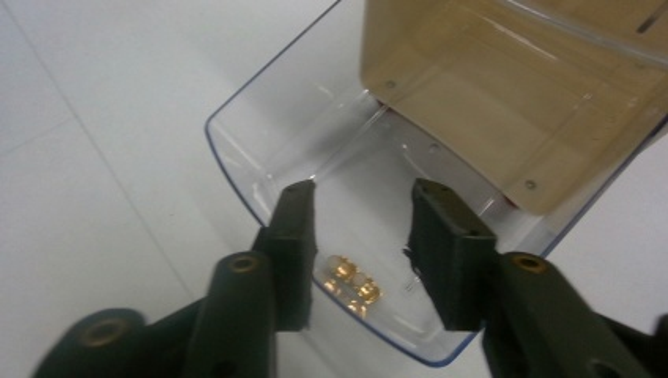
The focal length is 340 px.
I'd like to know the distance between pixel (x=243, y=353) and pixel (x=123, y=120). In inches, please.
=> 8.6
Can you see the drawer? Yes or no?
=> Yes.
Pixel (x=388, y=268) to pixel (x=522, y=303), how far in inches?
=> 4.4
